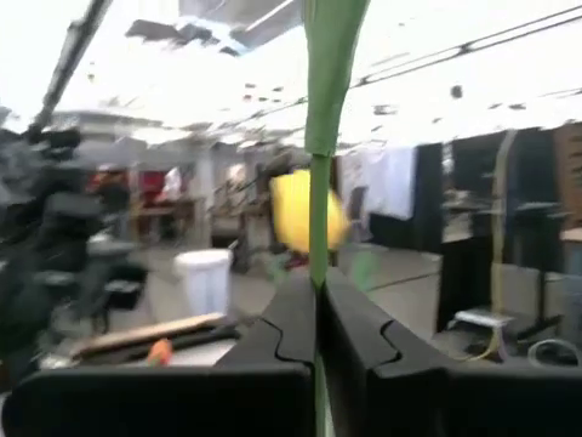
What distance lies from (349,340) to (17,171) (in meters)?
0.65

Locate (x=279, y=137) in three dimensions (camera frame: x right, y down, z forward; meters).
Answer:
(-0.159, -1.078, 5.247)

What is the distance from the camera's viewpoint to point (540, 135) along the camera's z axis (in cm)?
289.6

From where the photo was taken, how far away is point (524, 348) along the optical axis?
2841 mm

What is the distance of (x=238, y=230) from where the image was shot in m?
5.14

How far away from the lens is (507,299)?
3.12 metres

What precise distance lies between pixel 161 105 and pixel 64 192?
4.82 metres

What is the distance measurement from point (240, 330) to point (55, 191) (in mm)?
484

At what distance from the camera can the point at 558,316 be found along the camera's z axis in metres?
2.92

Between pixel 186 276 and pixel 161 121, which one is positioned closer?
pixel 186 276

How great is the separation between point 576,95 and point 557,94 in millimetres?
154

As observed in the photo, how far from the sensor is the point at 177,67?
4.87 m

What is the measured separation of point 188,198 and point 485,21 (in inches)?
151.58

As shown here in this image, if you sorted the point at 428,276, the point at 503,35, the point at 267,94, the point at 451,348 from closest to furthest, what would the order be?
the point at 451,348
the point at 503,35
the point at 428,276
the point at 267,94

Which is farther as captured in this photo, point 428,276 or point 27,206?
point 428,276

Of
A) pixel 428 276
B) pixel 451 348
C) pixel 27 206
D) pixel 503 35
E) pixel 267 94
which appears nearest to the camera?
pixel 27 206

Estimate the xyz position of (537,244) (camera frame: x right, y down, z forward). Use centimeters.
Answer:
(184.2, 19.5, 295.8)

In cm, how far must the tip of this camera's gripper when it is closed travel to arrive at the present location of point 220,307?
337.3

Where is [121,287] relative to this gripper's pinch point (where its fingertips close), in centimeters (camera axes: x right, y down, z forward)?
(-20.5, 6.1, 34.0)

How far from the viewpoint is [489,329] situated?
9.768ft

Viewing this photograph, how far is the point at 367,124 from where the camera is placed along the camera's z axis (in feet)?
15.65

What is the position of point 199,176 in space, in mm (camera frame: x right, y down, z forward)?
(-1190, -542, 5051)

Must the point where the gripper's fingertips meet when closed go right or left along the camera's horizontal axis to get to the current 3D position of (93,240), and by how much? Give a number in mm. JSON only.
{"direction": "left", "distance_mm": 234}

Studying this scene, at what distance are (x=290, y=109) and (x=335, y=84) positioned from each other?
17.652 ft

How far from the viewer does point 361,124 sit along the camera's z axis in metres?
4.81

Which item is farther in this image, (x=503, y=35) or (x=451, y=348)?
(x=503, y=35)

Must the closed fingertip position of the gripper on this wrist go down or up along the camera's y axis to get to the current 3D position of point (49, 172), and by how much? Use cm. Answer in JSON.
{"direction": "up", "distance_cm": 7.2}
